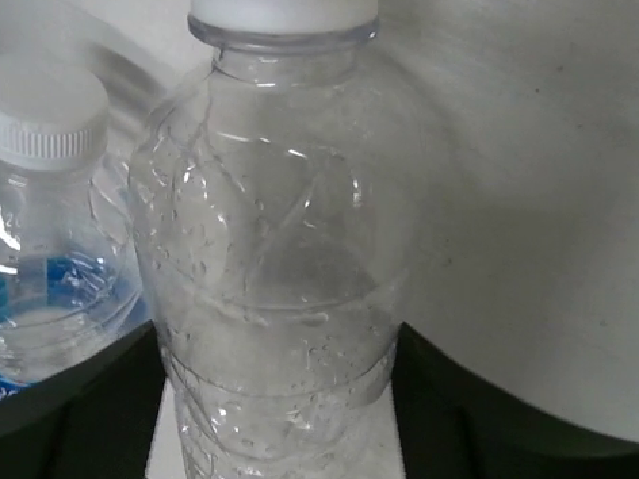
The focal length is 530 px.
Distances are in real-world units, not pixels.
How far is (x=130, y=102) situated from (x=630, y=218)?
141mm

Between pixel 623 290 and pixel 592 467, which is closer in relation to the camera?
pixel 592 467

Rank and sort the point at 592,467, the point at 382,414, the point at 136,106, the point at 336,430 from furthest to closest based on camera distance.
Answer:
the point at 382,414 > the point at 136,106 > the point at 336,430 > the point at 592,467

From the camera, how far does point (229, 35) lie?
3.80 inches

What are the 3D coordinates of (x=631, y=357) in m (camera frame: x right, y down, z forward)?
(0.078, 0.030, 0.133)

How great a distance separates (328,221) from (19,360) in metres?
0.135

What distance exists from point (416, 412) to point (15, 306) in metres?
0.138

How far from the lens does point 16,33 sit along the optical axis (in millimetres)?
172

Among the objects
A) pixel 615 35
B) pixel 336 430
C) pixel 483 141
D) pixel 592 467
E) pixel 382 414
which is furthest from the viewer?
pixel 382 414

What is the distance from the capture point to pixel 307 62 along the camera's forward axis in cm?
10.7

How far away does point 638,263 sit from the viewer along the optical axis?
120 millimetres

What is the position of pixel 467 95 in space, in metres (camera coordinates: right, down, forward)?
(0.032, -0.031, 0.117)

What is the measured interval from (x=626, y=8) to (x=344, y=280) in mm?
74

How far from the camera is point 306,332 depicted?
0.120m

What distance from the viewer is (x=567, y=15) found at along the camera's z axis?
0.101 meters

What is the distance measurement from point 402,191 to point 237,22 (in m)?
0.059

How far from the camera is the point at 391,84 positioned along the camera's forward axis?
0.403 feet

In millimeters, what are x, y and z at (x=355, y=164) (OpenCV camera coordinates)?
(8, -17, 122)

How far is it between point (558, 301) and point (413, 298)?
0.039 m

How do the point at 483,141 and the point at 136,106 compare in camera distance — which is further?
the point at 136,106

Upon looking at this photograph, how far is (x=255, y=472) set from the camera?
5.68 inches

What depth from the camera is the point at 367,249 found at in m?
0.128

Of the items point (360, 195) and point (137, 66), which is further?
point (137, 66)
